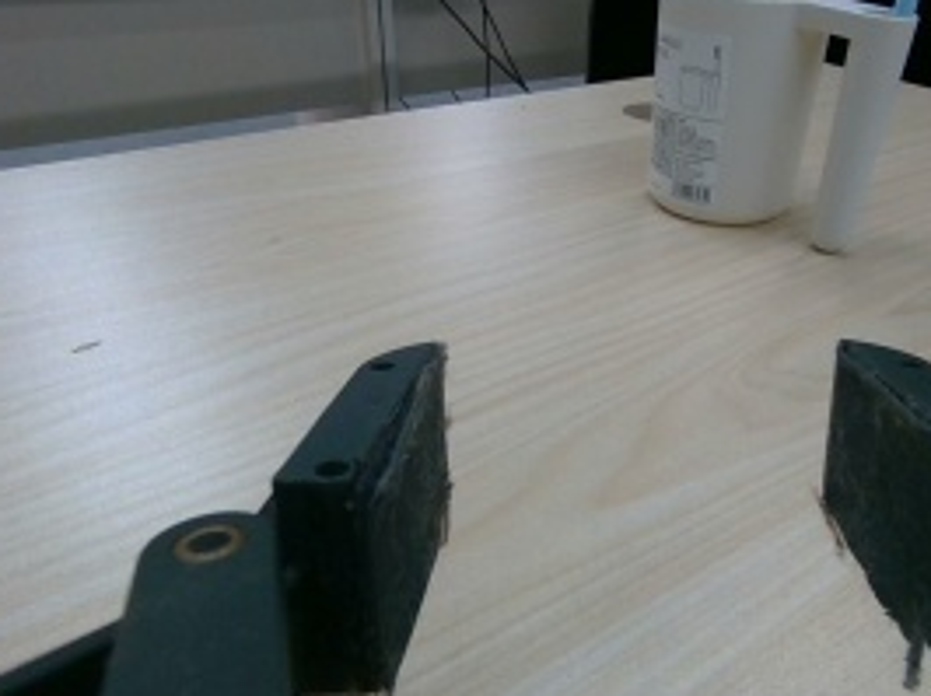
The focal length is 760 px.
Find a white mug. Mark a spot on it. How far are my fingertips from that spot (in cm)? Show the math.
Where the fingertips would meet: at (645, 393), depth ≈ 11.4 cm
White mug: at (743, 29), depth ≈ 30.0 cm
Forward = object depth - fingertip depth = 30.0 - 11.4 = 18.6 cm
Right of the fingertips ≈ 5.5 cm
Down from the fingertips ≈ -13.2 cm
Distance = √(forward² + right² + down²) = √(18.6² + 5.5² + (-13.2)²) = 23.5 cm
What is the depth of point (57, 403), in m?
0.219
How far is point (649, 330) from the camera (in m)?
0.270
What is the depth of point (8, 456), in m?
0.199
